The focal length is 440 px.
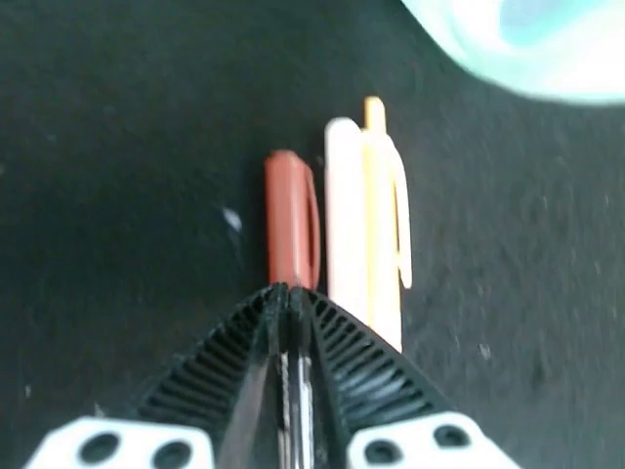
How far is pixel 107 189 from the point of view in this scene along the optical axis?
12.8 cm

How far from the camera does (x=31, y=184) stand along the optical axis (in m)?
0.121

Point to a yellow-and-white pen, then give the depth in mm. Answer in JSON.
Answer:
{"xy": [380, 245], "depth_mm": 149}

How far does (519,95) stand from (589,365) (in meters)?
0.119

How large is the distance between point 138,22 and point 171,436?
0.383ft

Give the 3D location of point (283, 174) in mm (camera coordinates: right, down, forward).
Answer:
(-12, -19, 135)

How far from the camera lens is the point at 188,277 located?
0.135 meters

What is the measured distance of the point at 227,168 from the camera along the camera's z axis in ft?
0.459

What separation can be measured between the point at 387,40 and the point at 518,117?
6.4 cm

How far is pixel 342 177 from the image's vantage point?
144 millimetres

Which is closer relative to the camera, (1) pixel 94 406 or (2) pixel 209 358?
(2) pixel 209 358

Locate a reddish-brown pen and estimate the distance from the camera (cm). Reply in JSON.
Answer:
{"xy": [291, 220], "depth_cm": 13.5}

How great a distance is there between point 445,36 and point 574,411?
16.2 centimetres

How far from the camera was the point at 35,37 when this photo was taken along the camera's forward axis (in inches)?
4.83

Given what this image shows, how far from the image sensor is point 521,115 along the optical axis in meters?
0.181

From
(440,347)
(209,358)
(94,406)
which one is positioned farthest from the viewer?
(440,347)

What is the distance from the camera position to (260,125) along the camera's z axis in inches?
5.67

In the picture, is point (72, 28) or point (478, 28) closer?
point (72, 28)

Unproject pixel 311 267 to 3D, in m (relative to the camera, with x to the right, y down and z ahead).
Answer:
(-0.004, 0.010, 0.141)

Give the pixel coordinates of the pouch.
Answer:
(527, 40)
